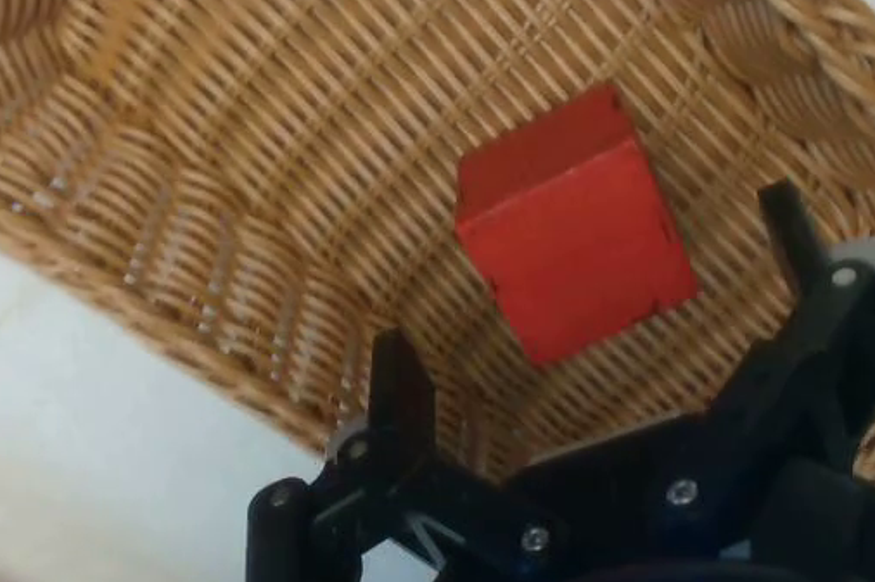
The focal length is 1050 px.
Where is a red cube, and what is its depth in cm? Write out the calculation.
Location: (574, 225)
Edges: (477, 271), (657, 186)
Size in pixels = sqrt((657 - 477)^2 + (271 - 186)^2) = 199 px
Physical size ≈ 5.0 cm
Depth = focal length * physical size / size in pixels = 1050 * 5.0 / 199 = 26.4 cm
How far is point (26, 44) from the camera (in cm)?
28.3
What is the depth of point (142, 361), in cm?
37.6
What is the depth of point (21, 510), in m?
0.419
